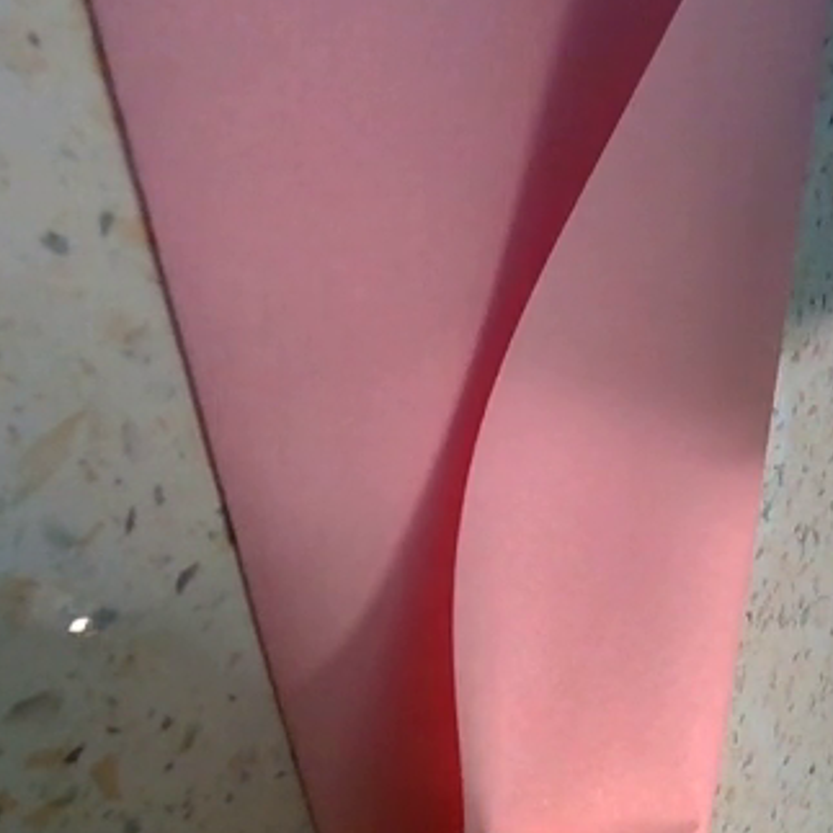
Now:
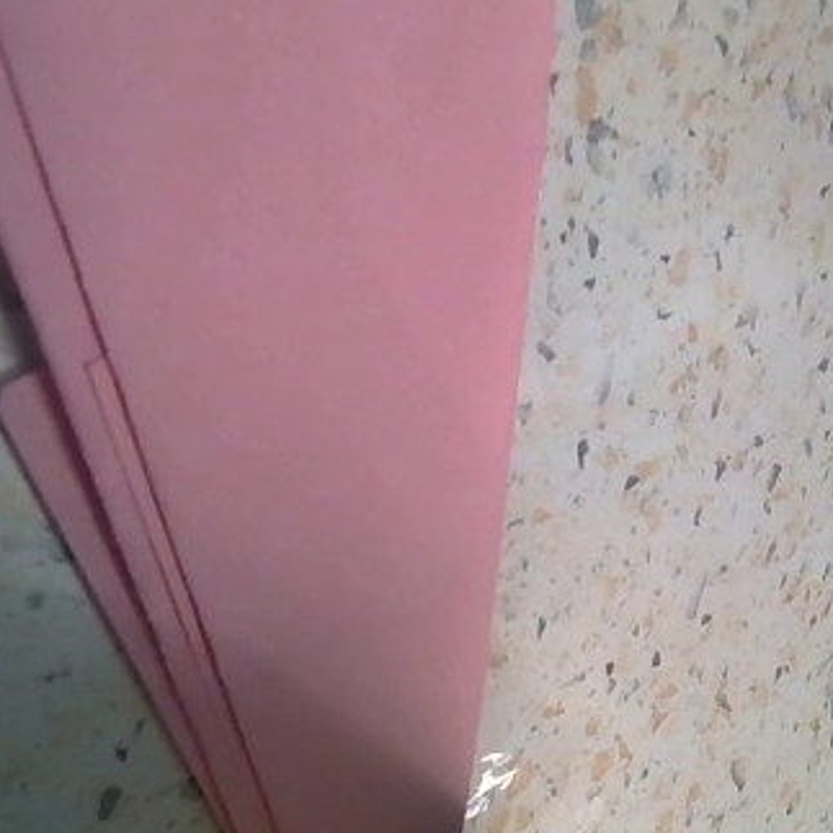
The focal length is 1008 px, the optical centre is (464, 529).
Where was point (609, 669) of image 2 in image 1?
out of view
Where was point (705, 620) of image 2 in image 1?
out of view
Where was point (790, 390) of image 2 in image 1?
[766, 787]
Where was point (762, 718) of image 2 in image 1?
out of view
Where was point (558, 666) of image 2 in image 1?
out of view
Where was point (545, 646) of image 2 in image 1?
out of view
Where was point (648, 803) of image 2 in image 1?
out of view
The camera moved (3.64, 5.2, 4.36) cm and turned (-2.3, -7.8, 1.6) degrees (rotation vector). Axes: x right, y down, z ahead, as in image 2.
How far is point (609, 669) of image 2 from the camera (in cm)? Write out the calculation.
In image 1: out of view, so can't triangulate
Estimated depth ≈ 10.6 cm
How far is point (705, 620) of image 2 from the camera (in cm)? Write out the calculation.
In image 1: out of view, so can't triangulate
Estimated depth ≈ 11.7 cm
